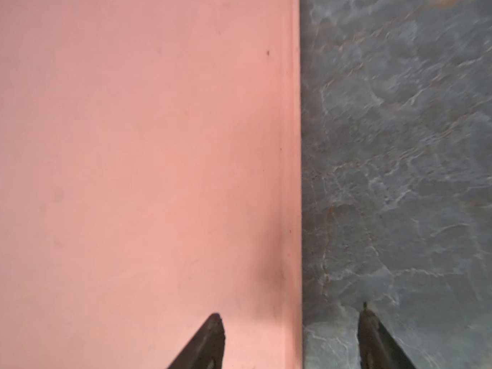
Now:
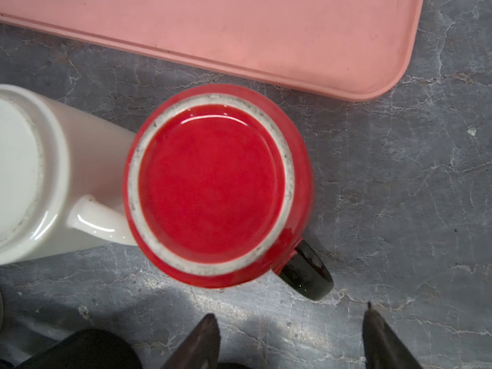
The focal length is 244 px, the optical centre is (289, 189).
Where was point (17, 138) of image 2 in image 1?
out of view
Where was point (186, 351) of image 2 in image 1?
on the gripper
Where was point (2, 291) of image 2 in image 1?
out of view
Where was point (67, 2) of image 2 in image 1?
out of view
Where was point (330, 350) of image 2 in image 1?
out of view
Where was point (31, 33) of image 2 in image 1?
out of view
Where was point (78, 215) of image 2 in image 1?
out of view
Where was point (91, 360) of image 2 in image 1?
out of view
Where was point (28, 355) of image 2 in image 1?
out of view
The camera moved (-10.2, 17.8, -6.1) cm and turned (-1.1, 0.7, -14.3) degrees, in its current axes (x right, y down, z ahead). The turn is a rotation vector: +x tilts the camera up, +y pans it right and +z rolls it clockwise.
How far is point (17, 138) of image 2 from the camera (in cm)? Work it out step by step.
Match in image 1: out of view, so can't triangulate
Estimated depth: about 11.3 cm
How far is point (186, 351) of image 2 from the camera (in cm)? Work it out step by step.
Match in image 1: it moves with the camera, so can't triangulate
Estimated depth: about 7.2 cm
